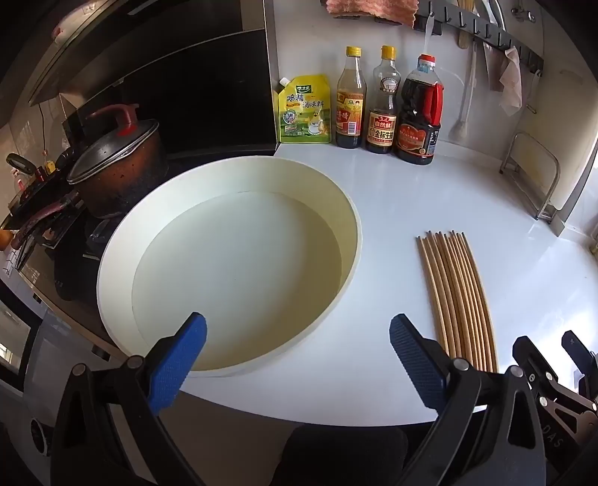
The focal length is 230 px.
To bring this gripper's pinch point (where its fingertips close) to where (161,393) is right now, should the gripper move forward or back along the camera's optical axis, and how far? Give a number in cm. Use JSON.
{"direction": "back", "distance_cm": 7.2}

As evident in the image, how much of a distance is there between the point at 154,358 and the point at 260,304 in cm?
15.1

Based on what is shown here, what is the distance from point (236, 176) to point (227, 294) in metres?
0.18

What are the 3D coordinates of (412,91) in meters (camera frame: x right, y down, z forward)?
(0.231, -0.325, 0.339)

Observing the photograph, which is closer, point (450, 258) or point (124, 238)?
point (124, 238)

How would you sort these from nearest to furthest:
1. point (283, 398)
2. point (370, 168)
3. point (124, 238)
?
point (283, 398) < point (124, 238) < point (370, 168)

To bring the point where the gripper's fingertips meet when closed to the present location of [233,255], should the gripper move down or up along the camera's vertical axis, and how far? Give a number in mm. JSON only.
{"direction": "up", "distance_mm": 29}

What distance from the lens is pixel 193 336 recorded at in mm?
89

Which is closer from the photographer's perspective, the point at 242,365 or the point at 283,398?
the point at 242,365

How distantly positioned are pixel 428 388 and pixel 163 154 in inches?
17.40

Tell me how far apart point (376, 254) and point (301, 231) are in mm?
101

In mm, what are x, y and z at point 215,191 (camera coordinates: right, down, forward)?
(-128, -91, 326)

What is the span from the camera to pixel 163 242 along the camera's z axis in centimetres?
27.9

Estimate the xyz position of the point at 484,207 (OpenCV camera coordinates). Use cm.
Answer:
(37.7, -8.8, 34.5)

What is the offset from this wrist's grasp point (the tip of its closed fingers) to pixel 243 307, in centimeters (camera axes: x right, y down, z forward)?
(-5.4, 2.1, 8.3)

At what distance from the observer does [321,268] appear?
0.24 m

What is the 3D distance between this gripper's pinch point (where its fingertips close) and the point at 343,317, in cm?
11.5

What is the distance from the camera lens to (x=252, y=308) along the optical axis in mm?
213

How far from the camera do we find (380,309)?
0.761 ft

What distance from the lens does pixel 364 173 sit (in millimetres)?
414

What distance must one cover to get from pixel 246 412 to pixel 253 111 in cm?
53.5

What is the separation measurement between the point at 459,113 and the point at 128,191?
733 mm

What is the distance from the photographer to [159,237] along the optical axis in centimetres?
28.5

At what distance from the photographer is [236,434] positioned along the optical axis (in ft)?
0.50

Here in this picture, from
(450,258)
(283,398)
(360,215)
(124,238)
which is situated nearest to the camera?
(283,398)

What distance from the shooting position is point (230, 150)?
1.685ft

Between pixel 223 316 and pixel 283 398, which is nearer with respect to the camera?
pixel 283 398
